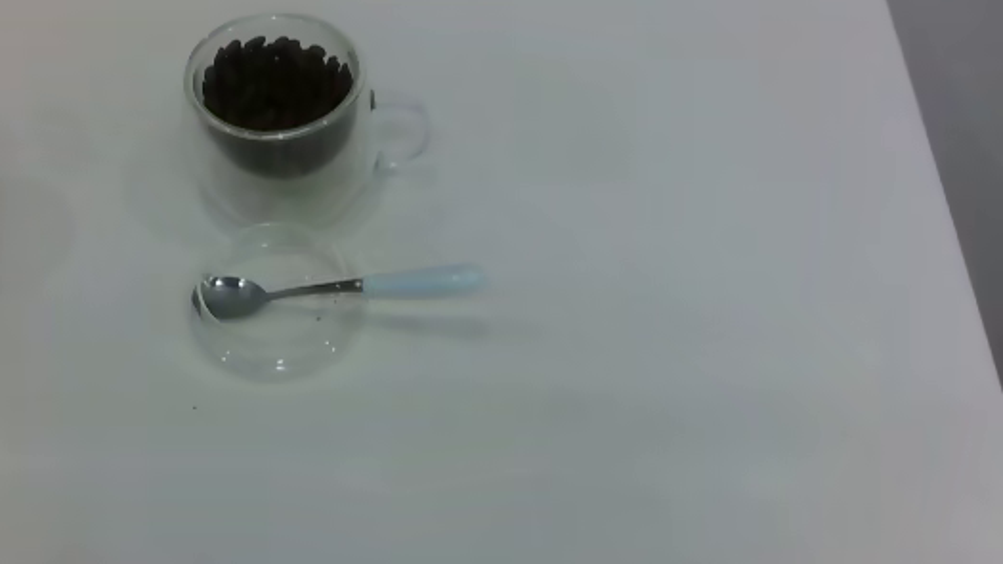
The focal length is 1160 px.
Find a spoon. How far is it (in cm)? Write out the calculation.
Position in the image: (232, 299)
Edges: (191, 300), (483, 284)
Span in pixels = √((483 − 191)² + (300 − 284)²) = 292 px
Real span ≈ 14.6 cm
Distance = focal length × real span ÷ span in pixels = 1160 × 14.6 ÷ 292 = 58.0 cm
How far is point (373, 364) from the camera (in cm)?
55.9
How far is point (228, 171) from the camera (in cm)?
58.0
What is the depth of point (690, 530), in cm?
50.9
